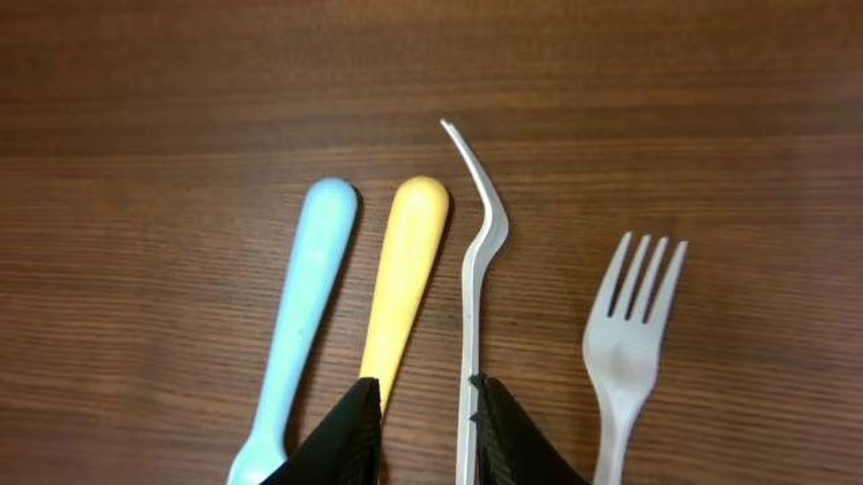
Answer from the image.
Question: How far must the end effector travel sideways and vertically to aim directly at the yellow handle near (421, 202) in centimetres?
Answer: 0.3 cm to the left, then 1.1 cm up

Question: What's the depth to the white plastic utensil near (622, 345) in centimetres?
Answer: 16.2 cm

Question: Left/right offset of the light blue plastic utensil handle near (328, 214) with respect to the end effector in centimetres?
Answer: 4.0 cm to the left

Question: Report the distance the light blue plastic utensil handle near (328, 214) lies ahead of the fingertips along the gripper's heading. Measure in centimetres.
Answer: 9.0 cm

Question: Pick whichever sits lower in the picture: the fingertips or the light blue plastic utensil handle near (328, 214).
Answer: the fingertips

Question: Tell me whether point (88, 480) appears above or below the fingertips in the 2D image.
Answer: below

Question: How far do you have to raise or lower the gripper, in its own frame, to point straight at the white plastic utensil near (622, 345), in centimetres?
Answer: 3.3 cm down

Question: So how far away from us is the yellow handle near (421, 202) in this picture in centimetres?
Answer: 17.0 cm

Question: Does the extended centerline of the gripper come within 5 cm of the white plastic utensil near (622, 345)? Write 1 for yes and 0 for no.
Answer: 0

